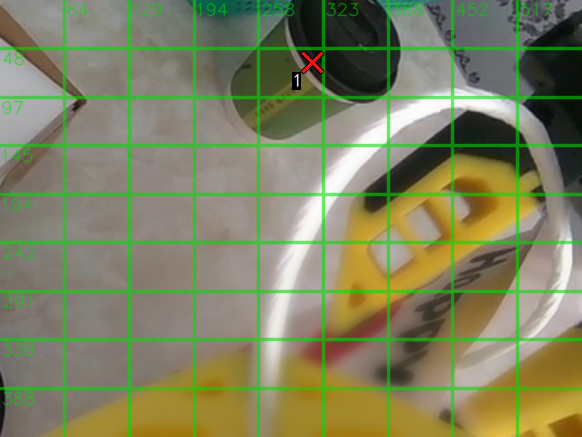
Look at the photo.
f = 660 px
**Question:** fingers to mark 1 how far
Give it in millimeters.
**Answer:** It's 330 millimetres.

